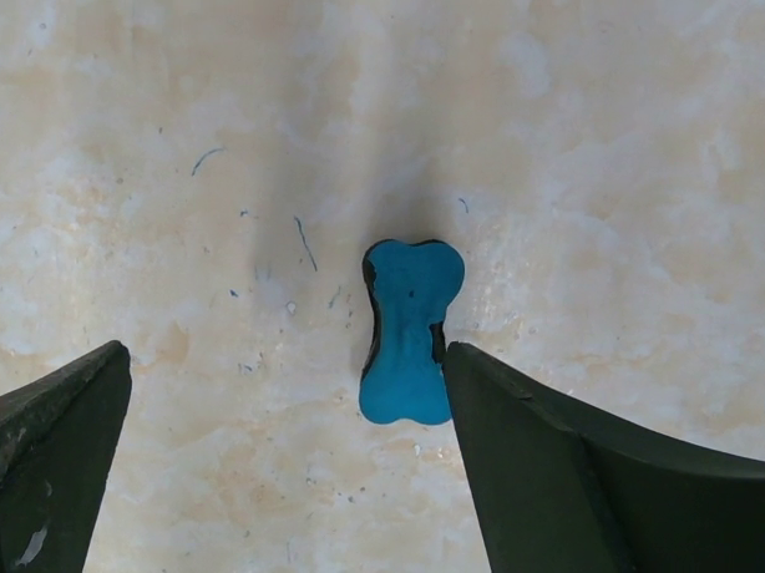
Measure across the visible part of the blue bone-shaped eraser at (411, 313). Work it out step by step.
Actual span ≈ 6.9 cm
Opposite edges: (409, 418), (414, 243)
Span in the image = √((414 - 409)² + (418 - 243)²) = 175 px
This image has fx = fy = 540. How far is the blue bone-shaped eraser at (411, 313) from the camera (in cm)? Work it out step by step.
Distance = focal length · actual span / span in the image = 540 · 6.9 / 175 = 21.3 cm
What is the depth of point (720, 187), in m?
0.203
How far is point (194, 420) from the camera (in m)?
0.251
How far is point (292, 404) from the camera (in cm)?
24.3
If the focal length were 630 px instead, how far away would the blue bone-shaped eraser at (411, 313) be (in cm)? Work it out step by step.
Distance = focal length · actual span / span in the image = 630 · 6.9 / 175 = 24.8 cm
